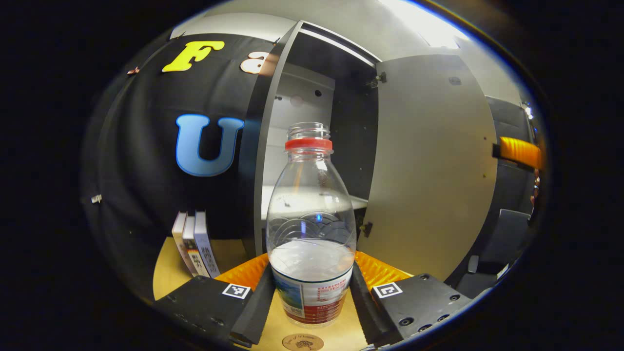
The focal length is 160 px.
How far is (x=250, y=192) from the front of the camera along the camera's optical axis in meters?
0.297

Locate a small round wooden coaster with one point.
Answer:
(303, 342)

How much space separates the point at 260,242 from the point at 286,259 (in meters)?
0.242

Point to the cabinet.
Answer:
(312, 121)

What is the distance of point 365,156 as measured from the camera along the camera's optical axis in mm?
512

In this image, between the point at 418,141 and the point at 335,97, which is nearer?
the point at 418,141

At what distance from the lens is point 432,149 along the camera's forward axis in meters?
0.299

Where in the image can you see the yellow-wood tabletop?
[166, 263]

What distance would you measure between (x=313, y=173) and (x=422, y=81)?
48.9cm

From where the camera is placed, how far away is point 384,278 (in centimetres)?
8.2

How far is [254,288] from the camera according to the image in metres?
0.075

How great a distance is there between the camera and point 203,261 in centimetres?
28.0

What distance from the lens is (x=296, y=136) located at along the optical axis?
0.337 ft

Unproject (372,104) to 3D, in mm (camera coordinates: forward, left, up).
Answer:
(474, -223, 303)

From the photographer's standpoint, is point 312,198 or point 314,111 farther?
point 314,111

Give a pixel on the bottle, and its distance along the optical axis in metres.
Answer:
(311, 229), 0.089 metres

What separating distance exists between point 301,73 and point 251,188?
0.641m

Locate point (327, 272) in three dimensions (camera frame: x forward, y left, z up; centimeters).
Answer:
(8.3, -1.1, -6.9)

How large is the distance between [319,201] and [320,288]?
0.229 ft

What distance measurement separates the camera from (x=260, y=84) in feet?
1.129

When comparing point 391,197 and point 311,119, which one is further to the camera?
point 311,119
